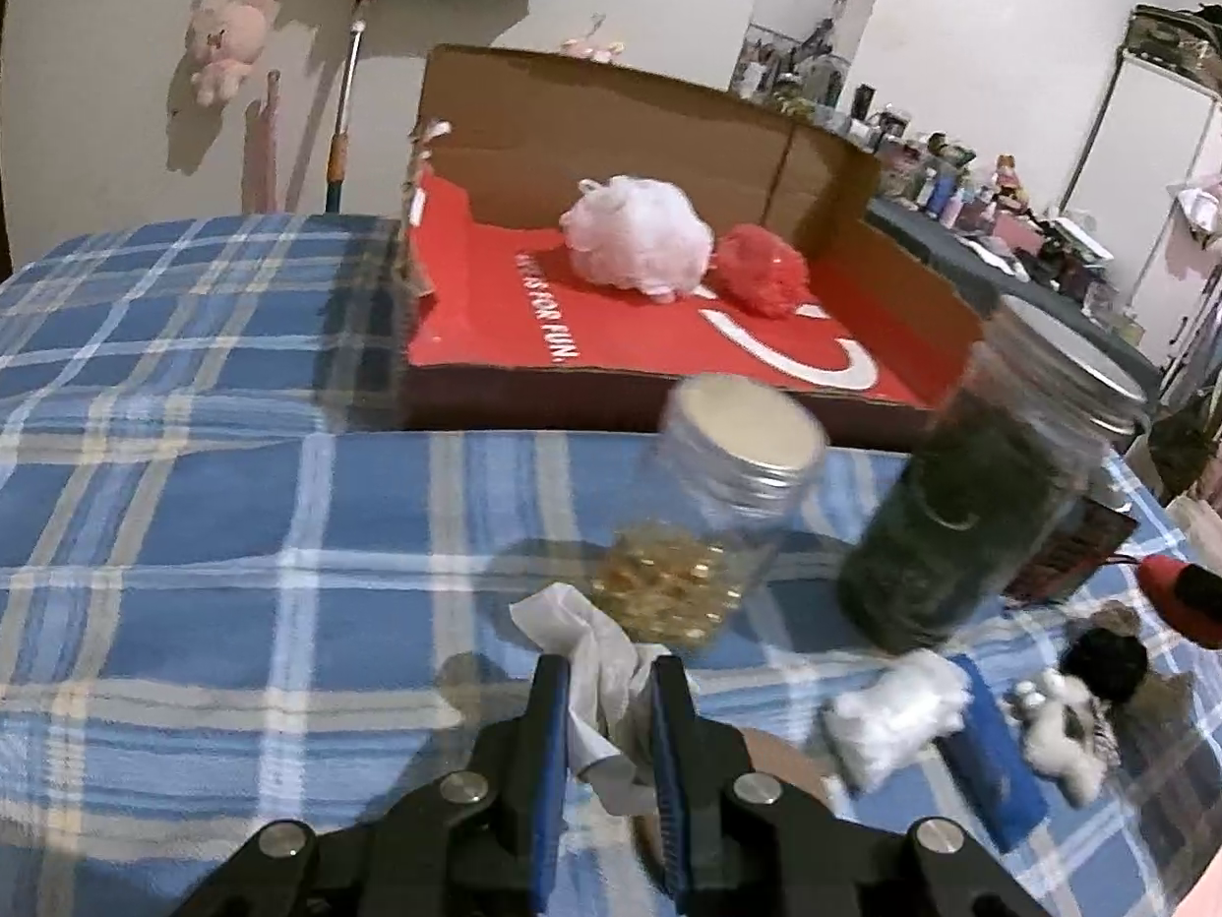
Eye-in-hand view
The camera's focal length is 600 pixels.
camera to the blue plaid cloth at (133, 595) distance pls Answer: 140 mm
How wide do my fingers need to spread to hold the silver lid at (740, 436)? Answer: 38 mm
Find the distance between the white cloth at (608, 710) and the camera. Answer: 121 mm
